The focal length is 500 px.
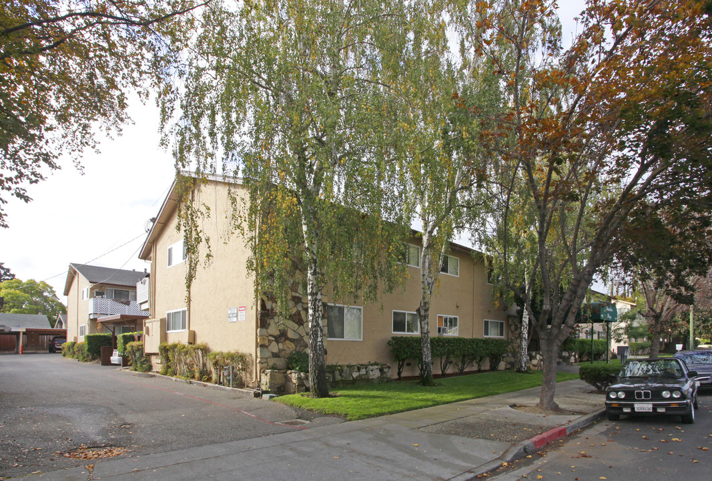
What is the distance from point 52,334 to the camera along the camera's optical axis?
4909cm

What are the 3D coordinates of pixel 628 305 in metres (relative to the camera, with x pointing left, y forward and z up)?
(-28.62, 52.28, -6.84)

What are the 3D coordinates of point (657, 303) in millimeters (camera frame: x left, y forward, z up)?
(-15656, 25812, -3273)

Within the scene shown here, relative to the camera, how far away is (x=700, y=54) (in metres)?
9.06

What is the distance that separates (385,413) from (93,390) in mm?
9071

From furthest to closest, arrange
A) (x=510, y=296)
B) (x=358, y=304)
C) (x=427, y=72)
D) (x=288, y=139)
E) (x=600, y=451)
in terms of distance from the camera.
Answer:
(x=510, y=296) → (x=358, y=304) → (x=427, y=72) → (x=288, y=139) → (x=600, y=451)

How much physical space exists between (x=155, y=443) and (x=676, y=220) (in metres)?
12.2

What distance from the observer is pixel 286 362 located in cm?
1377

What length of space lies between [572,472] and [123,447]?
6730mm

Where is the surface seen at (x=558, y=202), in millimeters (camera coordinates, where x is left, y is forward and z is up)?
(-5899, 14508, 1119)

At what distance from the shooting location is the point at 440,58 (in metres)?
13.4

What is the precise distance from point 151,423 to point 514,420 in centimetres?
735

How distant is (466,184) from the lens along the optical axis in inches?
609

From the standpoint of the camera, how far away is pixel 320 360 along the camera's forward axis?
11.7 meters

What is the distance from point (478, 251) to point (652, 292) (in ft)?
32.2

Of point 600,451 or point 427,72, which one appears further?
point 427,72

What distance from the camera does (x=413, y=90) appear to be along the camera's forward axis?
37.6ft

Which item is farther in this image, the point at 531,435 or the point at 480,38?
the point at 480,38

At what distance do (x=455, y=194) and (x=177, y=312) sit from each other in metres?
12.2

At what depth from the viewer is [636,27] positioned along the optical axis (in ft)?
32.0

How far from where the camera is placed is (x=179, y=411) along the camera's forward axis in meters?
11.0

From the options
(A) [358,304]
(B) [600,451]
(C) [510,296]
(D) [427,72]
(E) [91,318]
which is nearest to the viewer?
(B) [600,451]

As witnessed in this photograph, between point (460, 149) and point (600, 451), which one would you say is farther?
point (460, 149)
